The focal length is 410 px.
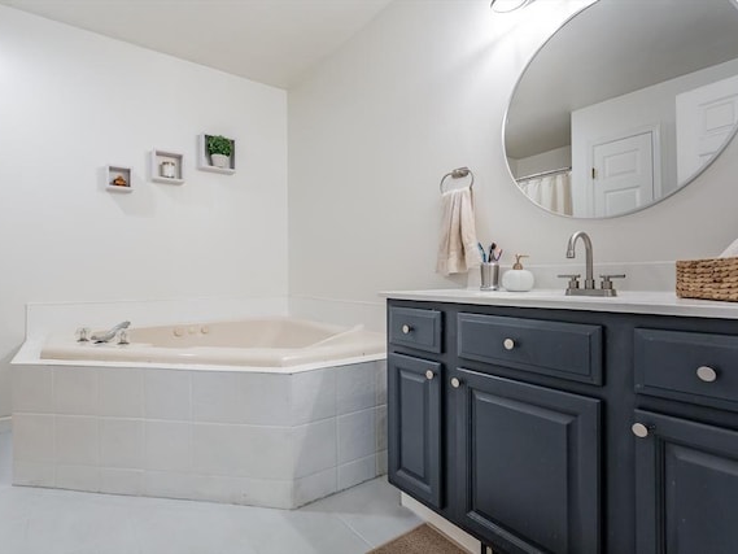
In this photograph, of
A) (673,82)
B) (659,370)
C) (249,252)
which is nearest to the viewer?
(659,370)

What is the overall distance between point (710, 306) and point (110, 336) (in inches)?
90.3

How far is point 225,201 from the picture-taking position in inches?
122

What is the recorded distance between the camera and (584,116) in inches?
59.7

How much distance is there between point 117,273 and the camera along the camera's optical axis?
2665 millimetres

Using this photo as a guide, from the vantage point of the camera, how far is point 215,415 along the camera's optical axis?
1.65m

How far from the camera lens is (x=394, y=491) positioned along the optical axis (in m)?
1.74

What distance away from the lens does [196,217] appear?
9.74ft

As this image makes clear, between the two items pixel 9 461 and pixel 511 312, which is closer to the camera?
pixel 511 312

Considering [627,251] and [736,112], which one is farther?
[627,251]

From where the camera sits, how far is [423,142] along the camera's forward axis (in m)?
2.15

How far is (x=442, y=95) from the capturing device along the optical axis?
2.03 meters

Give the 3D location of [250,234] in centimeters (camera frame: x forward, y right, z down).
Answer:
(322, -93, -34)

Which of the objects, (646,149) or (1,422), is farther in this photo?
(1,422)

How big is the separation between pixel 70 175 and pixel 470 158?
2384mm

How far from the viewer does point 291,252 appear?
3.35 meters

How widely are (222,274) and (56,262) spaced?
102cm

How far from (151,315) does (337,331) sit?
4.29ft

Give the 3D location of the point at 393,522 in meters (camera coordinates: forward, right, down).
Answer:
(1.54, 0.09, 0.91)

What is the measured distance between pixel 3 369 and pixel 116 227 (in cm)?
103

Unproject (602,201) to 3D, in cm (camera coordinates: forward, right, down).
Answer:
(144, 79, -26)

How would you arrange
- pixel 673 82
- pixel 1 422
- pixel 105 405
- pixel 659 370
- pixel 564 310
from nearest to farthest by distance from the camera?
pixel 659 370 → pixel 564 310 → pixel 673 82 → pixel 105 405 → pixel 1 422

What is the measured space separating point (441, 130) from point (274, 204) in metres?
1.71
